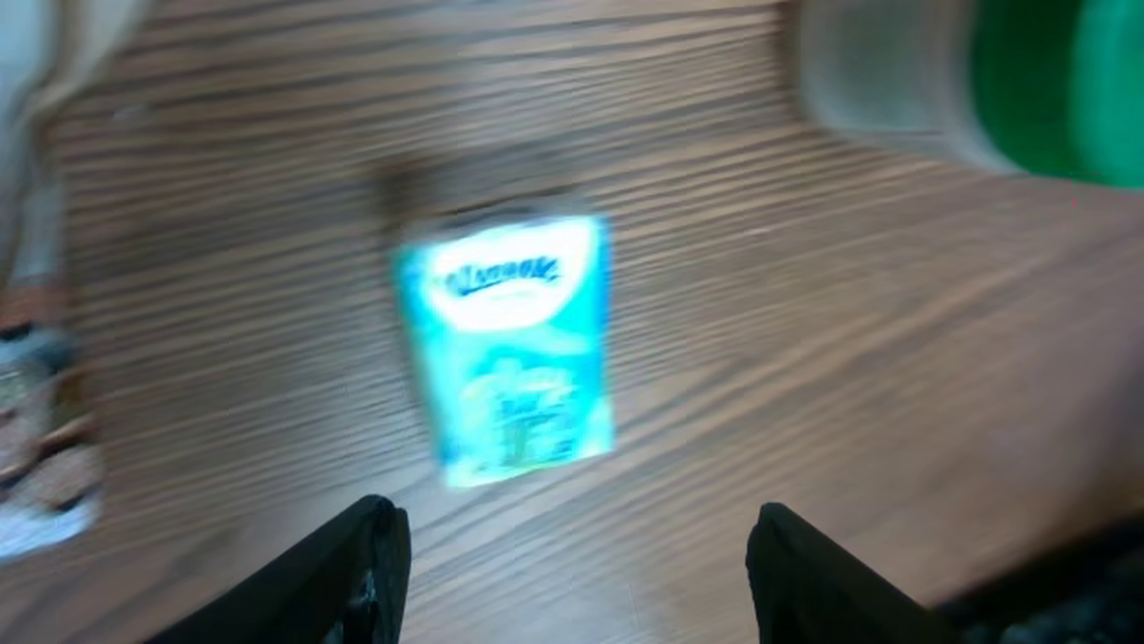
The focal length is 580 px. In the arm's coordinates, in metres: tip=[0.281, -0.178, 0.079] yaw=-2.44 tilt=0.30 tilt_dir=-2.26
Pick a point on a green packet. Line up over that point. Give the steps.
Green packet: pixel (503, 278)
Where the gripper would land: (499, 363)
Offset right in the image ≈ 0.002 m
Offset up in the image ≈ 0.024 m
Image right, in the arm's axes = (cos(yaw), sin(yaw)) = (cos(-2.44), sin(-2.44)) = (-0.764, -0.645)
Image up, in the arm's axes = (-sin(yaw), cos(yaw)) = (0.645, -0.764)
Move = offset right · image right + offset up · image up = 0.002 · (-0.764, -0.645) + 0.024 · (0.645, -0.764) = (0.014, -0.020) m
Target = tip + move = (0.281, -0.178) + (0.014, -0.020) = (0.295, -0.198) m
Length of the move = √(0.014² + (-0.020)²) = 0.024 m
Lined up before the move (within 0.02 m)? 0.024 ≥ 0.02, so no
